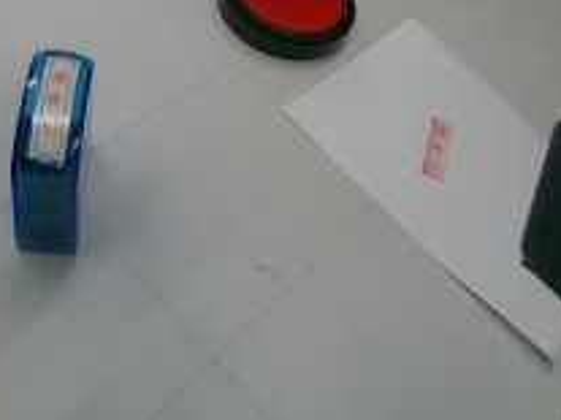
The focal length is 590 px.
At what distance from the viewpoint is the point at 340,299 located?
0.752 feet

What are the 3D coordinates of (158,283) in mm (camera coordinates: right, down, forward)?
(-44, 26, 207)

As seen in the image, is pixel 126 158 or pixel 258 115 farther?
pixel 258 115

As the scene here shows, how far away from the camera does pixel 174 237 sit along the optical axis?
0.715 feet

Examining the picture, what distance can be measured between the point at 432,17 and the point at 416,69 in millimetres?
45

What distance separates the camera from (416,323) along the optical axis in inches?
9.27

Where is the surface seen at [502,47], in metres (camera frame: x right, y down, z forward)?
(0.120, -0.089, 0.338)

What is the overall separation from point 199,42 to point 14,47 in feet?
0.273

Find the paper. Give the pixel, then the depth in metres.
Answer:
(448,180), 0.278 metres

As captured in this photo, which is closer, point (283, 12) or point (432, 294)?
point (432, 294)

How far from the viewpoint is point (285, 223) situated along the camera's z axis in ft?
0.780

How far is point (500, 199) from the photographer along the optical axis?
0.282m

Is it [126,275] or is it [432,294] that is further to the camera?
[432,294]

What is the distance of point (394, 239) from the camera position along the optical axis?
251mm

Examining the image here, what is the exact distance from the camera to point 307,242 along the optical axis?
23.7 cm

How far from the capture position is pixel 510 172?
29.3 centimetres

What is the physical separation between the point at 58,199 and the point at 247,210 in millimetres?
85

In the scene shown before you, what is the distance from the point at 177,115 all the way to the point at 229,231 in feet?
0.187
